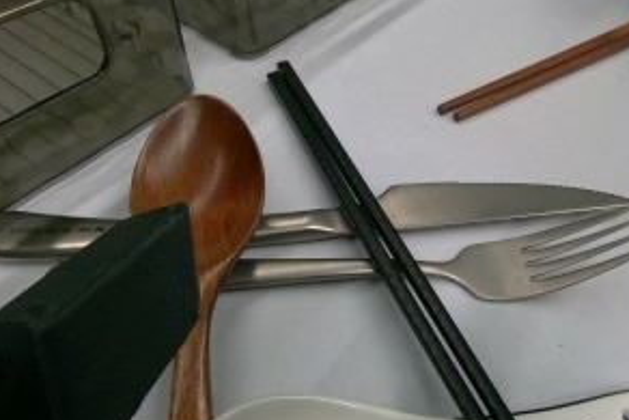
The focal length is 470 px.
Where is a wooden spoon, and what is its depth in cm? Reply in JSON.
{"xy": [199, 169], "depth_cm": 16.0}
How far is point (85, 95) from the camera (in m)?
0.162
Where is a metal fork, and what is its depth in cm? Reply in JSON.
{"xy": [509, 270], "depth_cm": 16.5}
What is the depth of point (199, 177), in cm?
15.8
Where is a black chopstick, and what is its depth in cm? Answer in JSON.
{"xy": [367, 216], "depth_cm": 16.8}
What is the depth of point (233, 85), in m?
0.216
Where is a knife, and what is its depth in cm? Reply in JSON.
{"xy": [434, 205], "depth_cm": 17.7}
